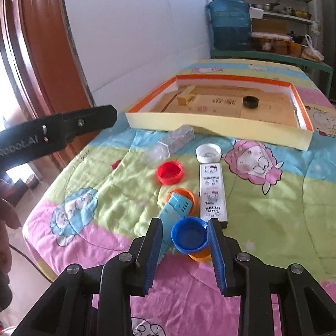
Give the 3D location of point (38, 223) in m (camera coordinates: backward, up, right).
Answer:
(-0.200, -0.076, -0.193)

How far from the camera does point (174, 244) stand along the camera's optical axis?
0.128 metres

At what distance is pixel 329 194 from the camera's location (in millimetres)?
139

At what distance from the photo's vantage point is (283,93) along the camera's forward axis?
324 mm

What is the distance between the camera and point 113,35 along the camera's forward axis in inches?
12.42

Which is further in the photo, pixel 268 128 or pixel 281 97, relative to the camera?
pixel 281 97

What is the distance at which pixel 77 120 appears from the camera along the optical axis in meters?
0.108

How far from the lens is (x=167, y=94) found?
39.9 cm

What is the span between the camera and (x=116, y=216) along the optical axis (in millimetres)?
187

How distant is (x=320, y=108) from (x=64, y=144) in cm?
45.5

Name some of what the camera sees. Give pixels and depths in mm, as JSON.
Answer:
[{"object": "black cap", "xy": [250, 101], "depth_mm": 289}, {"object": "shallow orange-rimmed tray", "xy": [218, 124], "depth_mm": 237}, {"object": "red cap", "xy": [170, 172], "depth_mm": 216}, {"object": "Hello Kitty box", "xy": [213, 192], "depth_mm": 170}, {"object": "wooden block", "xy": [187, 98], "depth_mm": 333}, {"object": "light-blue box", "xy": [175, 210], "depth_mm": 156}]

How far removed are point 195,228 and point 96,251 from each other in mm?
106

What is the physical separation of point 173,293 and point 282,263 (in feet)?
0.312

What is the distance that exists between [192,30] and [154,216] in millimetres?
877

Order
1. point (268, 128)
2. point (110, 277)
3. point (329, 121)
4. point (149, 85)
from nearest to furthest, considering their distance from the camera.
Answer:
point (110, 277) → point (268, 128) → point (329, 121) → point (149, 85)

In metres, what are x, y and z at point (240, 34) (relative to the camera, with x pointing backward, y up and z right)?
(-0.814, 0.857, 0.428)

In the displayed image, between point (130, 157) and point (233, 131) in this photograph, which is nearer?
point (233, 131)

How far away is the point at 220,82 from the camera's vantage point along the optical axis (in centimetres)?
39.5
